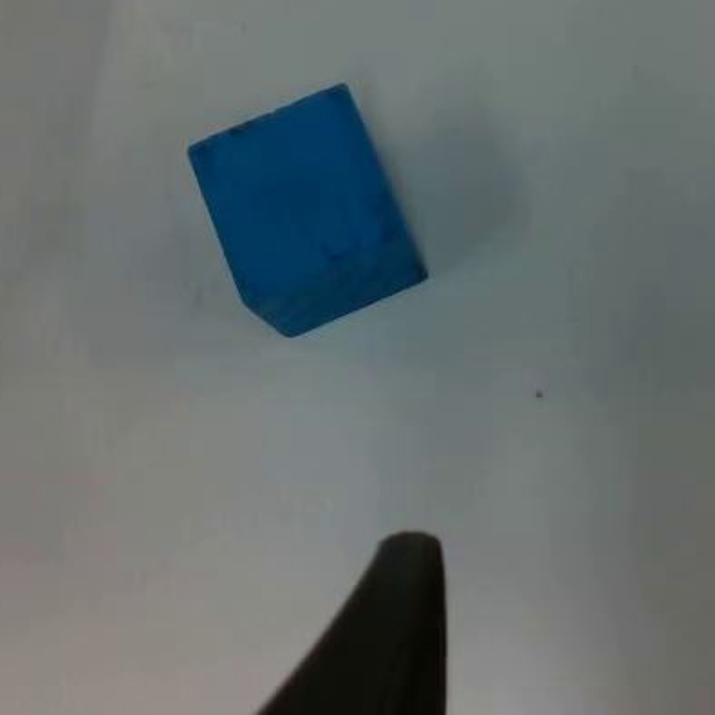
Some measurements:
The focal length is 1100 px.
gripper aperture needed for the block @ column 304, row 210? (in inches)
Approximately 1.9 in.
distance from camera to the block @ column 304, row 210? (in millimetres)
Approximately 303 mm.
